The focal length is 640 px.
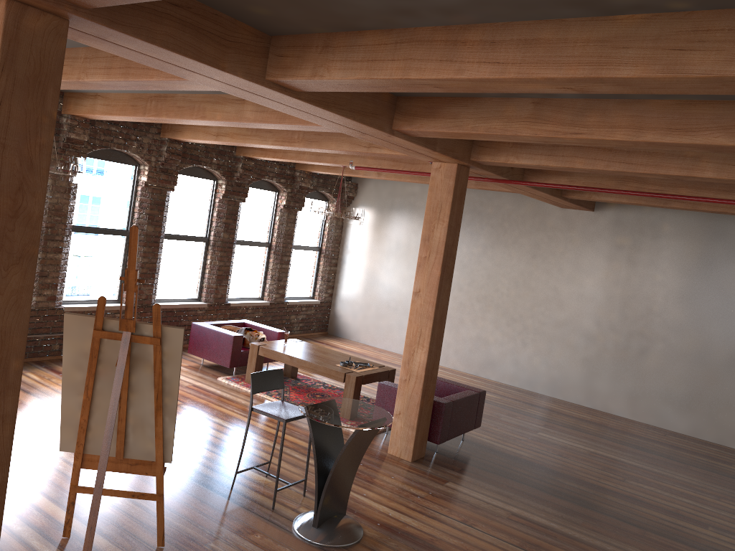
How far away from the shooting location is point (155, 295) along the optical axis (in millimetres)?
9490

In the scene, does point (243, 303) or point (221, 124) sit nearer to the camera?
point (221, 124)

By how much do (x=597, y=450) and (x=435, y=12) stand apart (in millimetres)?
6566

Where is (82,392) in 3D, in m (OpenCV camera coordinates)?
(-1.74, 0.89, 3.89)

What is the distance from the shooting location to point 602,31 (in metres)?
2.76

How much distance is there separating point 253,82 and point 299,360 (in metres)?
4.80

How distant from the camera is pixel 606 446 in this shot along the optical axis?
8093 mm

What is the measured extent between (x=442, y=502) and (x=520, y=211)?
20.6 ft

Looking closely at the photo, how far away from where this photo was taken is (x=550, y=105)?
4376 millimetres

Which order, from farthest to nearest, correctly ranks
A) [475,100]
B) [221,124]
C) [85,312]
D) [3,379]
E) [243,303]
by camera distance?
1. [243,303]
2. [85,312]
3. [221,124]
4. [475,100]
5. [3,379]

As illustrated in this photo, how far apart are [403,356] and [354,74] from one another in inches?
148

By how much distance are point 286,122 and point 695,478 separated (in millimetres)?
6148

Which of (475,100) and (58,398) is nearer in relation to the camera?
(475,100)

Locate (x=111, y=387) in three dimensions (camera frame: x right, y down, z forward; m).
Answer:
(-1.57, 0.87, 3.89)

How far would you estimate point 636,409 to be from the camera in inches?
380

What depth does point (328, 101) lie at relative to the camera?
441 centimetres

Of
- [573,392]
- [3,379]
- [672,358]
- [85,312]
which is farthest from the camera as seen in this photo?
[573,392]

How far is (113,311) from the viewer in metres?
8.88

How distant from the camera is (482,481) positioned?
629cm

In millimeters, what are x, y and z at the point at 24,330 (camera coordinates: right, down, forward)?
(-1632, 401, 3021)

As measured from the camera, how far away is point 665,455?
8.07m

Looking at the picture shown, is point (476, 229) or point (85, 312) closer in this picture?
point (85, 312)

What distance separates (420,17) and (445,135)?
1.90 metres
